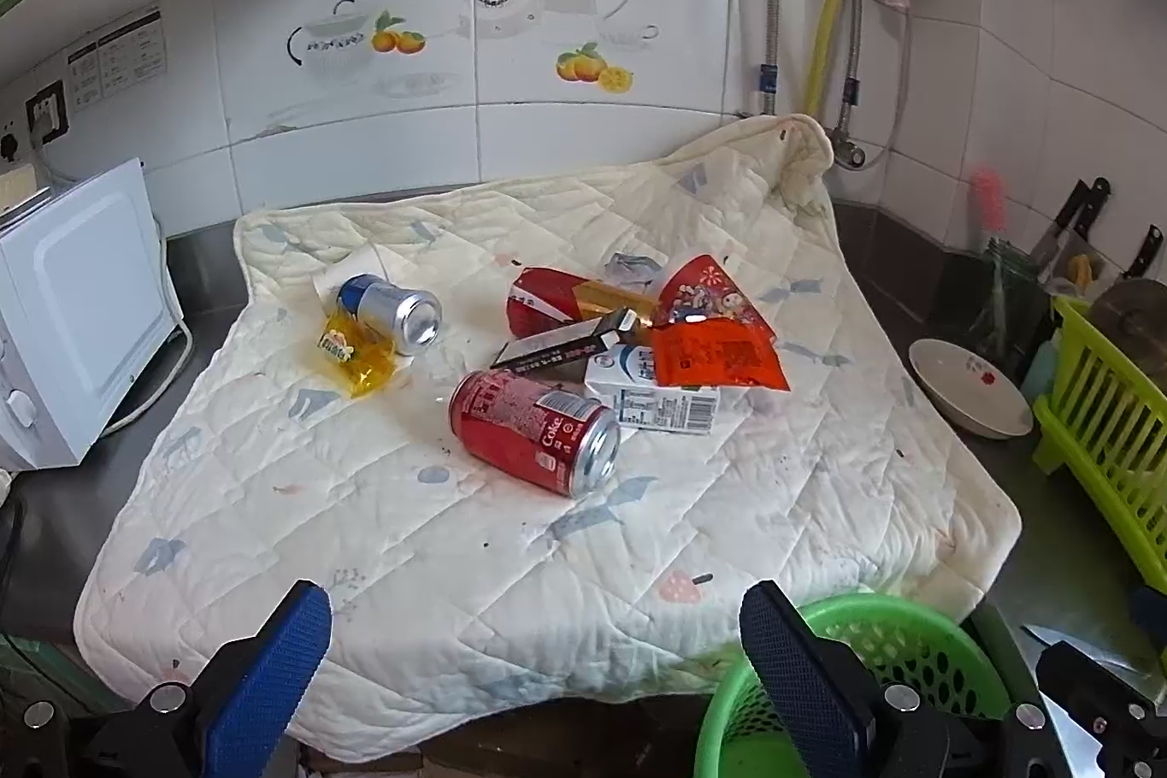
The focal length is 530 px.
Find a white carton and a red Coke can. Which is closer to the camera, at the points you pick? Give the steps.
White carton: at (620, 379), depth: about 40.3 cm
Red Coke can: at (549, 437), depth: about 33.4 cm
Depths: 33.4 < 40.3
Answer: red Coke can
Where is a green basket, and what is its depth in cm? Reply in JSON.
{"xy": [900, 641], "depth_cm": 33.2}
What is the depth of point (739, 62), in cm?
53.3
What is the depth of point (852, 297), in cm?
53.6
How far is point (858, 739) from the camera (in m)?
0.061
